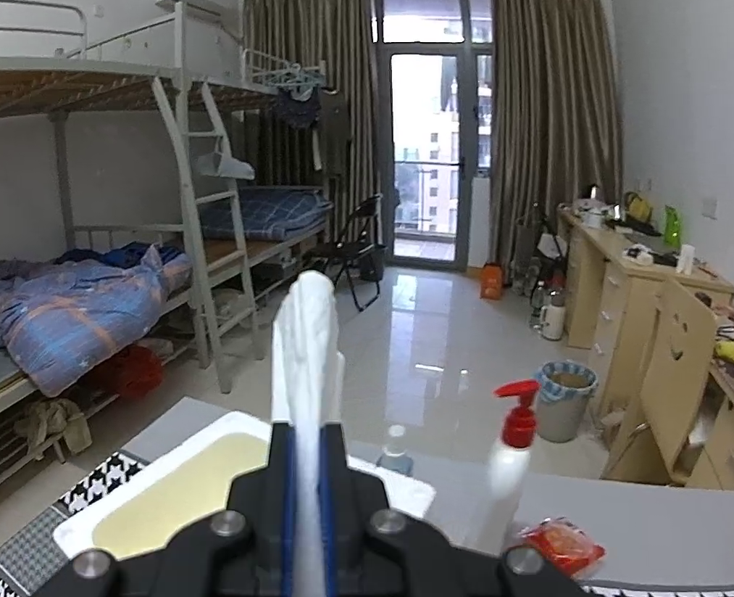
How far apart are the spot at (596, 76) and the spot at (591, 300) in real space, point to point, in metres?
Approximately 2.072 m.

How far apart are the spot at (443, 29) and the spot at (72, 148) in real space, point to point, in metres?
Approximately 3.209 m.

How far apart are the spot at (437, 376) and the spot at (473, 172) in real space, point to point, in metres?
Approximately 2.217 m.

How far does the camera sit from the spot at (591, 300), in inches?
I'd say 94.6 in.

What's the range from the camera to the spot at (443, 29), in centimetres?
Around 347.9 cm.

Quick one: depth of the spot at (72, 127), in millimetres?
Close to 2155 mm.

